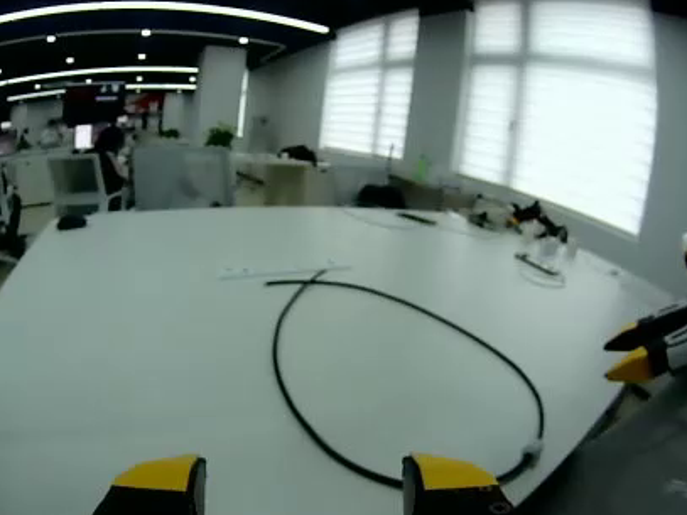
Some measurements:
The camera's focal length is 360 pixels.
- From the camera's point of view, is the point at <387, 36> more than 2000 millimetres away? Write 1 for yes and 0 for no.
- 1
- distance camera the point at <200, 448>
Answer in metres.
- The camera is 0.249 metres from the point at <200, 448>.
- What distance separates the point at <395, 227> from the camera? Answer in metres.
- 0.966 metres or so.
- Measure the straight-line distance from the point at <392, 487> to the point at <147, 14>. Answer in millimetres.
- Estimated: 4981 millimetres.
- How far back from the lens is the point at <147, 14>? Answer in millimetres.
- 3175 millimetres from the camera.
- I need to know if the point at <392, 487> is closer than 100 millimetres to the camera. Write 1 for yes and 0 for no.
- 0
